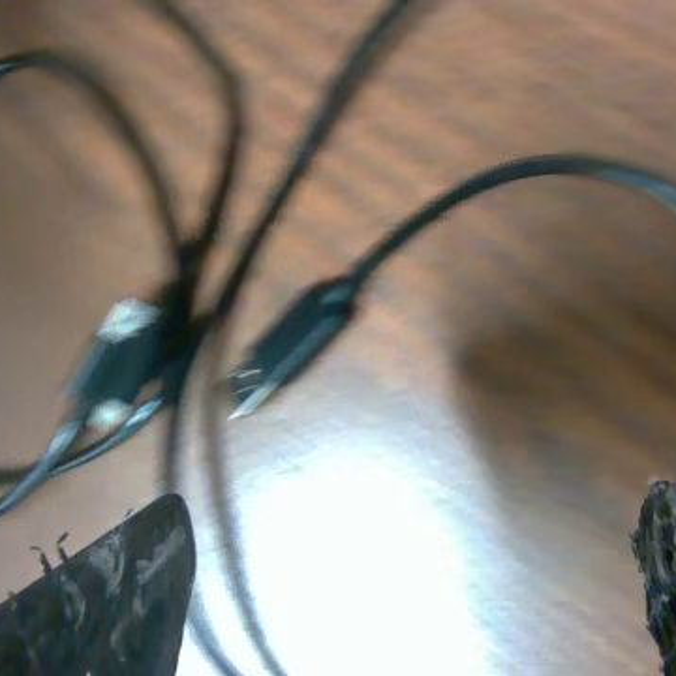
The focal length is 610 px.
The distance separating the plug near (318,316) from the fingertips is 88 millimetres.
